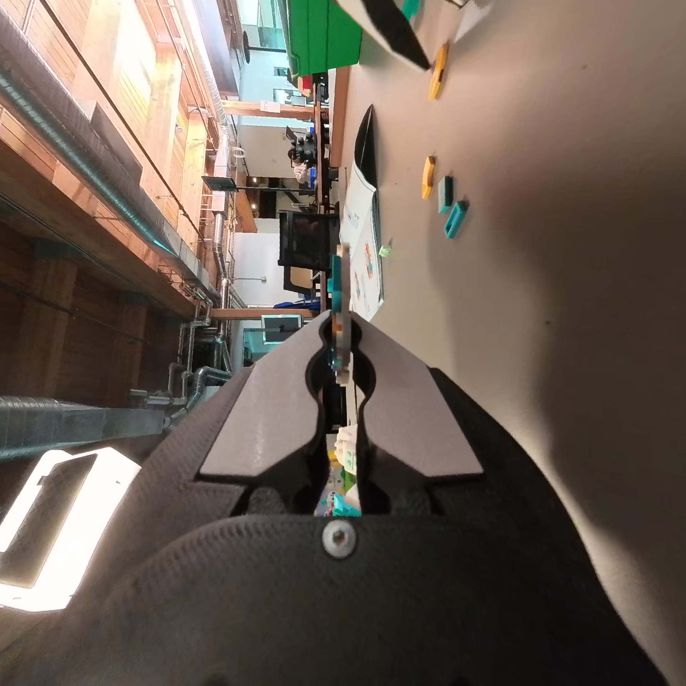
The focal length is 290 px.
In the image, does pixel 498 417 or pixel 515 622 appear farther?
pixel 498 417

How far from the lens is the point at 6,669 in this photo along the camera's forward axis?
2209mm

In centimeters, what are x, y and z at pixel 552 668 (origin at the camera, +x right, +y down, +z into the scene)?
(2.7, 4.3, 3.8)

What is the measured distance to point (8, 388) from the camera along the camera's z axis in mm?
2533

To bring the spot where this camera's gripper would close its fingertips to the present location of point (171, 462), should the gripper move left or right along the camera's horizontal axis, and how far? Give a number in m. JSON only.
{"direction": "left", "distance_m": 0.040}

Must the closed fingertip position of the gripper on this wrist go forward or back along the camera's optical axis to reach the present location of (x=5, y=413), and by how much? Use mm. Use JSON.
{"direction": "forward", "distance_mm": 1813}

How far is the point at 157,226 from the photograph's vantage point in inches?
134.32

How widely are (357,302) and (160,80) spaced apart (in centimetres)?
689.3

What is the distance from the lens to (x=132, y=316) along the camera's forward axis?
399.2 centimetres

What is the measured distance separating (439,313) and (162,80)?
7111 mm

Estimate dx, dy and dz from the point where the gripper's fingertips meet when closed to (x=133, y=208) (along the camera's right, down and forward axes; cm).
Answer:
(-218.8, -139.3, 285.2)

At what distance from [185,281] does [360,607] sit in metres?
5.394

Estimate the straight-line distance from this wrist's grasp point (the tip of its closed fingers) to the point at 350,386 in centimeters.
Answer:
43.2

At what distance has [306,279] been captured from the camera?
285.7cm

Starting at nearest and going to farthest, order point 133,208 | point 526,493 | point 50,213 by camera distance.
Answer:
point 526,493 → point 50,213 → point 133,208

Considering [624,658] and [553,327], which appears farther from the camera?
[553,327]

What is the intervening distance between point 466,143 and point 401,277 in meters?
0.109

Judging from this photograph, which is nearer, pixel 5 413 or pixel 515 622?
pixel 515 622

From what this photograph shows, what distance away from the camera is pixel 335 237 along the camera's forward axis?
2261 mm

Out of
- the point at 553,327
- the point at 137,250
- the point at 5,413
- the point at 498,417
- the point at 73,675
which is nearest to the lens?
the point at 73,675

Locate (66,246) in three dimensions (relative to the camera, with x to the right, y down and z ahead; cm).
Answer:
(-273.7, -95.2, 284.6)

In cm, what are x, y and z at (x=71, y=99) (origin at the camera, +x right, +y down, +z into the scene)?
(-210.2, -188.4, 222.7)

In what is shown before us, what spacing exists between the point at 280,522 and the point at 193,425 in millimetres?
38

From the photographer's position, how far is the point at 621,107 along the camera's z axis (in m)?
0.065

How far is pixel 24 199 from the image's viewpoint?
224.0cm

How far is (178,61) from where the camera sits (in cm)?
489.6

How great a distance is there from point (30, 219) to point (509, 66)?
377.3 centimetres
